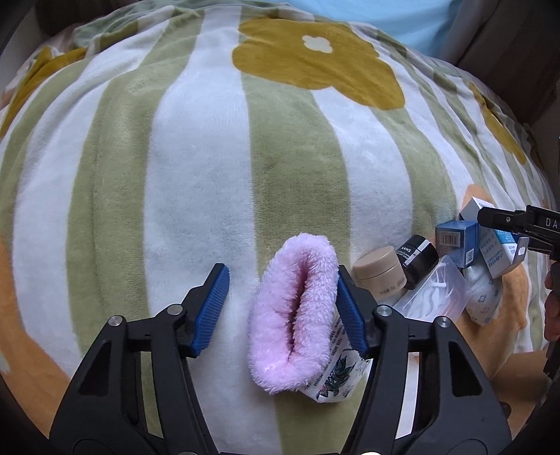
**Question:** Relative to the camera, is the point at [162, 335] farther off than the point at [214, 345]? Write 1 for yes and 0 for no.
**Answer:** 0

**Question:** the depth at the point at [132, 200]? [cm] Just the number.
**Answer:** 11

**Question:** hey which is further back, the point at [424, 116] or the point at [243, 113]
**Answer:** point at [424, 116]

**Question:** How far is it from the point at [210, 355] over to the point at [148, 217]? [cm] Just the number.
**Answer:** 9

